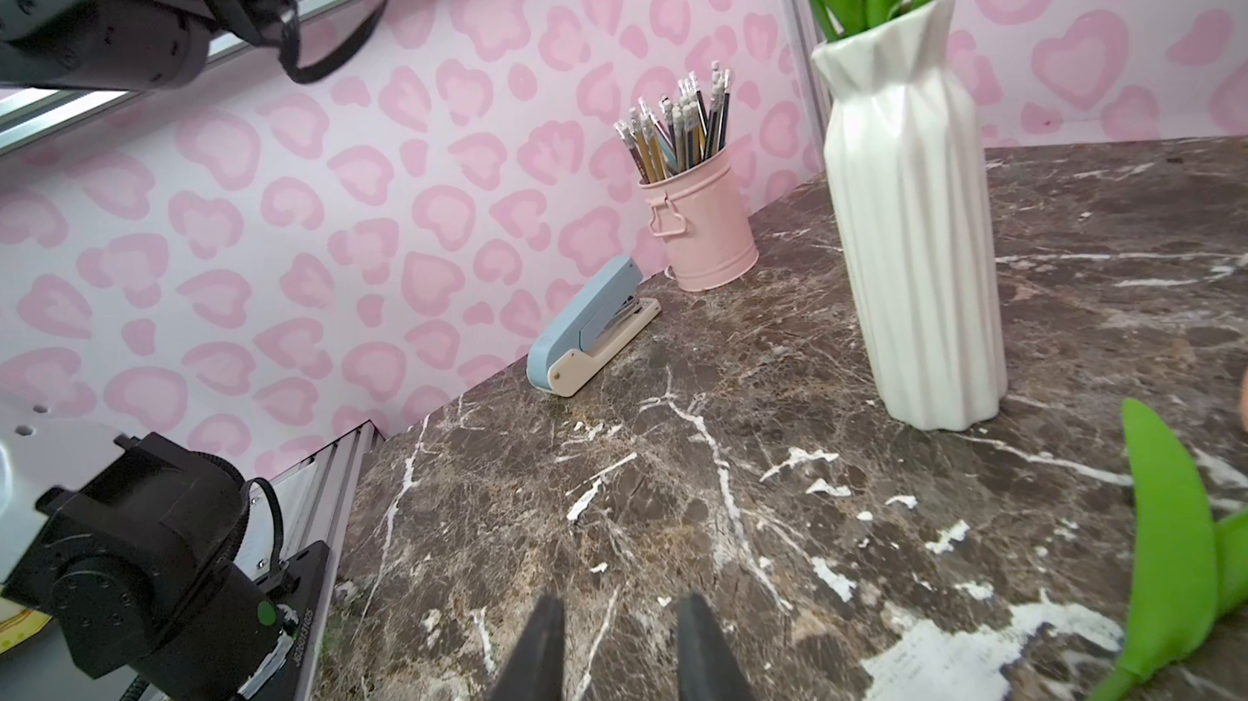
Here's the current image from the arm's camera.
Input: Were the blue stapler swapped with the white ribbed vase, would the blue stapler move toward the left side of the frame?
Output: No.
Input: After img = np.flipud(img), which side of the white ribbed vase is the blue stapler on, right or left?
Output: Left.
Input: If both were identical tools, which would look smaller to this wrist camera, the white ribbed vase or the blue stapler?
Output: The blue stapler.
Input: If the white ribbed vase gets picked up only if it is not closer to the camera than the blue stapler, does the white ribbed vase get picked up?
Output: No.
